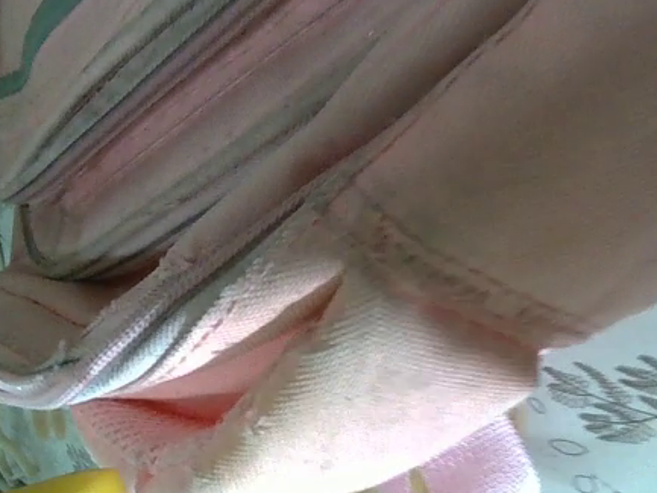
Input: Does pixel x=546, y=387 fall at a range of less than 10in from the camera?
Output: Yes
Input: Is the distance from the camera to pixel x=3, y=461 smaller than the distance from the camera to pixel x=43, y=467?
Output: No
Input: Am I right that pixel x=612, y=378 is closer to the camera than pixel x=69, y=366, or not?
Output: No
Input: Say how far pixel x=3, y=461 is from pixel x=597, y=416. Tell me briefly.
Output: approx 22.9in
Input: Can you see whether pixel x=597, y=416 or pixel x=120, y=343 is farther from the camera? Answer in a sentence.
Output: I'd go with pixel x=597, y=416.
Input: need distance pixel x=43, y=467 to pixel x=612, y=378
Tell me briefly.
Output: Around 19.0in.
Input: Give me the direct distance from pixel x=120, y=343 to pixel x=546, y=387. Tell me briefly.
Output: Around 4.7in.
